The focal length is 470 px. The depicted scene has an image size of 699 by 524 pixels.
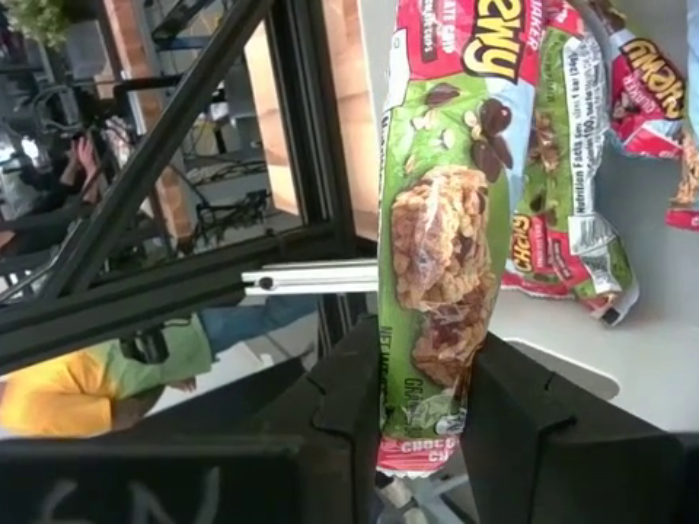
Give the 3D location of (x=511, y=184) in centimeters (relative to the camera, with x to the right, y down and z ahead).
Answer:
(3.2, -1.5, 9.1)

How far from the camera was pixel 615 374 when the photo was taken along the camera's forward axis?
167mm

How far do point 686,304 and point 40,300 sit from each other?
361mm

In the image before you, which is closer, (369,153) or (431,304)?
(431,304)

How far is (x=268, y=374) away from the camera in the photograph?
3035 millimetres

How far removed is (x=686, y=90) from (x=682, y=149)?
0.72 inches

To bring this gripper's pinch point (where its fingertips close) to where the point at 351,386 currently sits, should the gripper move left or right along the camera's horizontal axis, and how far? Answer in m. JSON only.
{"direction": "left", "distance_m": 0.017}

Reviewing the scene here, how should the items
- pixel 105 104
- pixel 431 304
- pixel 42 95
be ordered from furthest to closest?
1. pixel 105 104
2. pixel 42 95
3. pixel 431 304

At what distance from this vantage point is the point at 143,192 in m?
0.335

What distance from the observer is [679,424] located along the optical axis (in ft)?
0.439

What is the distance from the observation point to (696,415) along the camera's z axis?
13.5 cm

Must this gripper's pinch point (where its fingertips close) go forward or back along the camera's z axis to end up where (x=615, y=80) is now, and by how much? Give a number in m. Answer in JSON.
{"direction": "forward", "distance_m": 0.052}

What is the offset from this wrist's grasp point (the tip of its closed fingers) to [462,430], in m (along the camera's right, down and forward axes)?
(0.005, 0.015, -0.018)

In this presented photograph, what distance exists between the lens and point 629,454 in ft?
0.133

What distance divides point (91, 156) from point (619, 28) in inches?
101.59

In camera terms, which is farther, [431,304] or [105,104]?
[105,104]

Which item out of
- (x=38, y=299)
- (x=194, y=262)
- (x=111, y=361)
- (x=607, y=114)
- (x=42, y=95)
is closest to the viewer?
(x=607, y=114)

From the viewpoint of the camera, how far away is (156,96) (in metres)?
1.217

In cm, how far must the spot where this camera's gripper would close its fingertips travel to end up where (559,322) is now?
12.3

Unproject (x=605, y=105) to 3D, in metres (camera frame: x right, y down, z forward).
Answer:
(0.089, -0.055, 0.159)

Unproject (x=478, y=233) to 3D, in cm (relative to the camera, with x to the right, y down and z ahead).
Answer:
(2.4, -0.5, 8.8)

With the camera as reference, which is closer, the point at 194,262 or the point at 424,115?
the point at 424,115

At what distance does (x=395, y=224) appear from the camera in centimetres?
8.9

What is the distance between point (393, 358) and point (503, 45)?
6.5cm

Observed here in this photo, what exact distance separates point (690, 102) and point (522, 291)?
0.116m

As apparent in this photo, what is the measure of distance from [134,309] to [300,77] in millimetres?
222

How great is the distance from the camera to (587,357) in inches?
7.06
